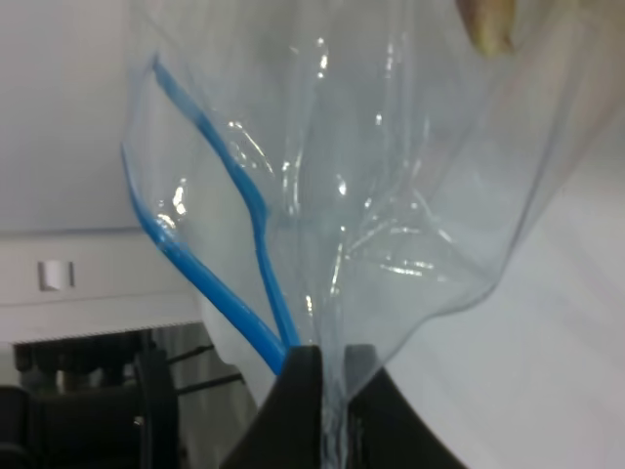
Please verify whether the lens is less than 14cm from point (x=590, y=414). Write 1 for yes and 0 for no.
1
Please verify whether the lens is less than 60cm from point (x=23, y=294). Write 1 for yes and 0 for no.
0
Please verify whether the lens is less than 60cm from point (x=53, y=292). Write 1 for yes and 0 for no.
0
Please verify whether the lens is less than 110cm from point (x=41, y=174). Write 1 for yes and 0 for no.
1
Please verify whether the lens is less than 8cm from point (x=545, y=382). Write 1 for yes and 0 for no.
0
Please verify whether the lens is less than 56cm from point (x=39, y=268). Write 1 for yes and 0 for no.
0
Estimate the camera's range to point (x=418, y=361). Use centimetres.
around 23cm
how far is it point (x=590, y=414) to point (x=39, y=268)
Use centimetres.
around 145cm
